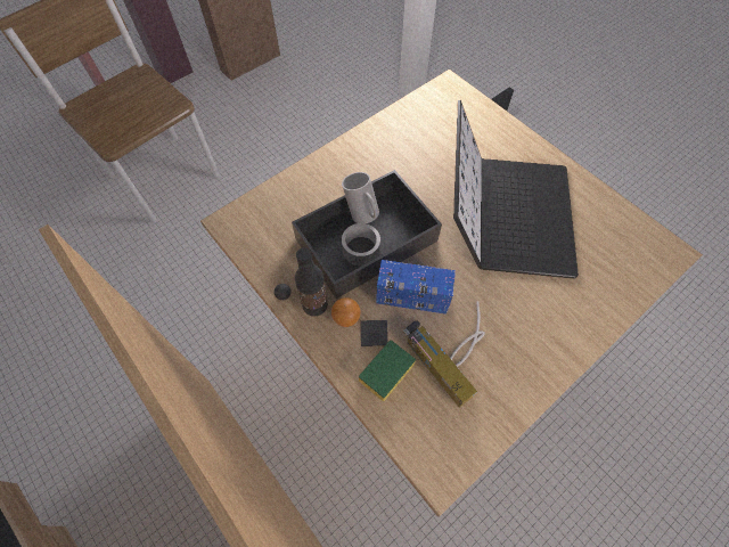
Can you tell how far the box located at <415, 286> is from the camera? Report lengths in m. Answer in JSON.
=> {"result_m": 1.040}
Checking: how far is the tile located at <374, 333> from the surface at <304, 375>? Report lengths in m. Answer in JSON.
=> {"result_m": 0.947}
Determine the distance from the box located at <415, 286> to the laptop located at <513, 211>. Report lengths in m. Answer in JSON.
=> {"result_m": 0.387}
